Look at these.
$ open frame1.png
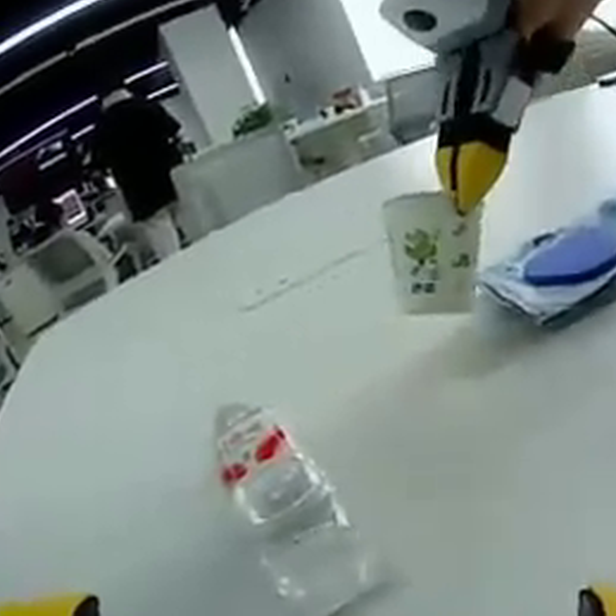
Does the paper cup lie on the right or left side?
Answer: Right.
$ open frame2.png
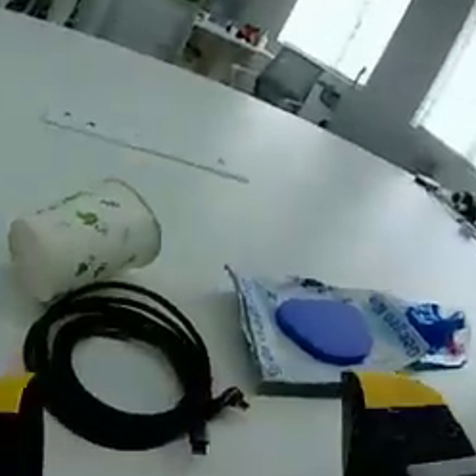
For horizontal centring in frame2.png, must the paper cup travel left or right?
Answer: Right.
